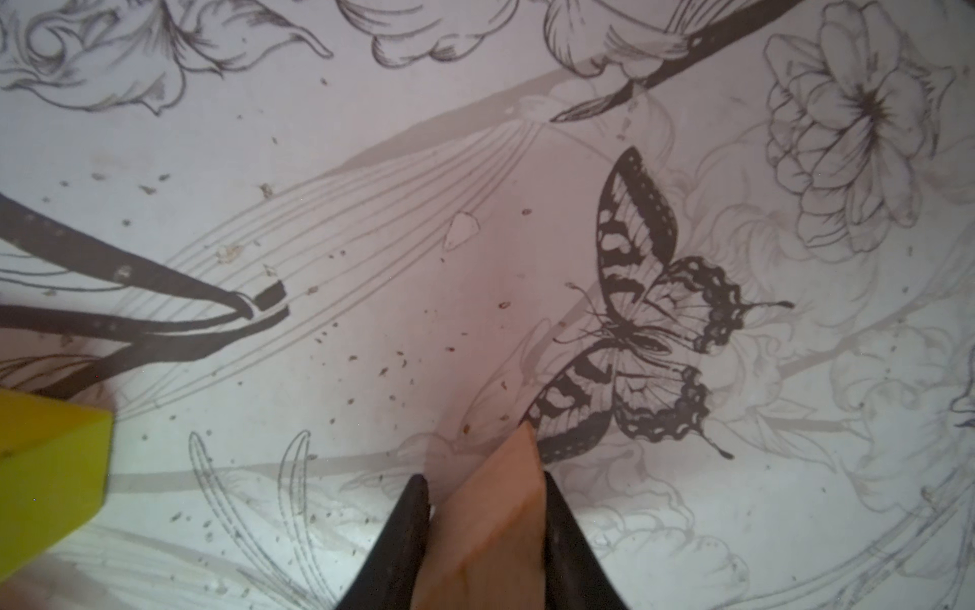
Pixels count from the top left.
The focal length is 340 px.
Input: Measure how far the plain tan wooden triangular wedge @ (490, 527) is from the gripper's fingertips. Report lengths in centimeters.
Output: 2 cm
